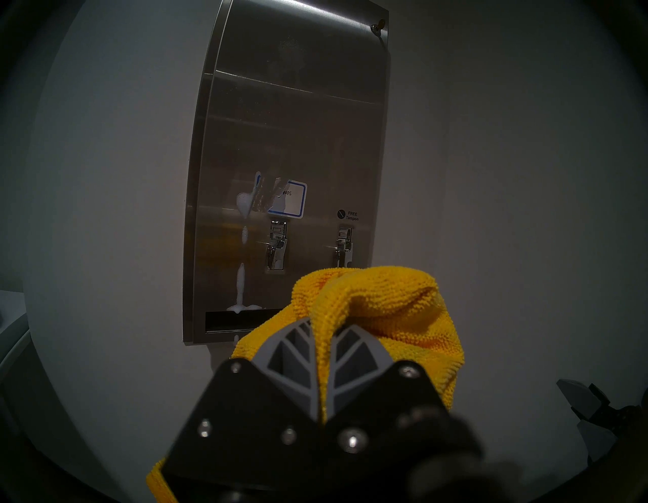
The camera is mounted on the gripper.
Q1. Where along the depth axis is the surface at (96, 222), counting from the camera? Measure in meters. Format: JSON
A1. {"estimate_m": 0.322}

Q2. Is the gap between the camera and the surface at (494, 147) smaller than 1.2 meters? Format: JSON
A2. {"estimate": true}

Q3. I want to know how far the blue-edged label seen at (290, 199) is from the camera. Measure in meters. Format: JSON
A3. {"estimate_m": 0.400}

Q4. distance from camera to the surface at (474, 210)? Measure in meters. Format: JSON
A4. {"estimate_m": 0.567}

Q5. Does the surface at (465, 340) lie beyond 0.3 meters of the camera? Format: JSON
A5. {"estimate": true}

Q6. Let me know the depth of the surface at (540, 281). Measure in meters. Format: JSON
A6. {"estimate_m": 0.440}

Q7. Estimate depth: the surface at (466, 289). Measure in meters. Format: JSON
A7. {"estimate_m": 0.581}

